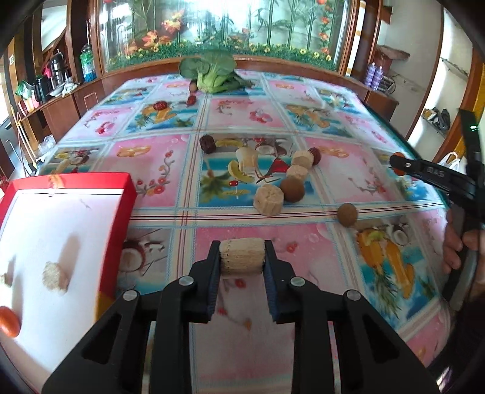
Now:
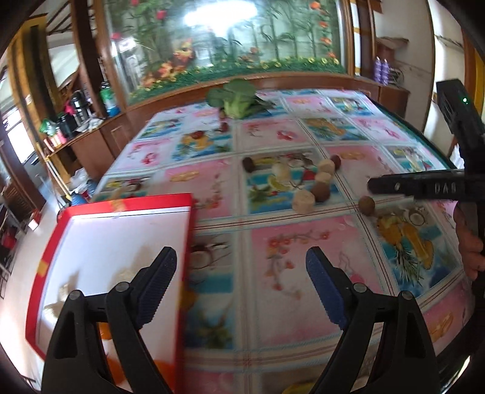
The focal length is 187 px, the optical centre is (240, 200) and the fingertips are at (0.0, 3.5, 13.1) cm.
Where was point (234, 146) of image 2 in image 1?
[197, 122]
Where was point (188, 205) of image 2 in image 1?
[123, 187]
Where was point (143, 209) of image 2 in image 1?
[79, 188]
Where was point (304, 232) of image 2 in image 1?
[265, 239]
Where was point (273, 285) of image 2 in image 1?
[217, 307]
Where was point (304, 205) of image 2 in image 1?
[269, 203]
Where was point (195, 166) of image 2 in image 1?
[148, 141]
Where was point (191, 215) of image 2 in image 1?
[124, 200]
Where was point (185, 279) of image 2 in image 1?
[105, 284]
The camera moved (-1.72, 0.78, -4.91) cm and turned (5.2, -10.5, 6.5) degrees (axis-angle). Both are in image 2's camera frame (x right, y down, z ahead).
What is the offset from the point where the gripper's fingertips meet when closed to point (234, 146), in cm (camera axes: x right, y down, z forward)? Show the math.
In image 1: (197, 122)
Lens distortion: small
Corrected for the turn = (197, 122) rotated by (-5.2, 10.5, -6.5) degrees = (226, 146)
Parallax in x = 226 − 234 = -8 px, too small to triangulate
Estimated depth ≈ 34.0 cm
Right of the camera ≈ -1.1 cm
Down from the camera ≈ -10.0 cm
Offset = (right, down, depth) − fingertips = (-1.1, -10.0, 34.0) − (0.0, 3.5, 13.1) = (-1.1, -13.5, 20.9) cm
Between the fingers? no
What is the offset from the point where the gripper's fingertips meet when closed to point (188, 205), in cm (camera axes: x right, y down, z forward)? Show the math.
In image 1: (123, 187)
Lens distortion: too large to triangulate
Estimated depth ≈ 22.8 cm
Right of the camera ≈ -6.5 cm
Down from the camera ≈ 0.6 cm
Offset = (right, down, depth) − fingertips = (-6.5, 0.6, 22.8) − (0.0, 3.5, 13.1) = (-6.5, -2.9, 9.7) cm
Between the fingers? no
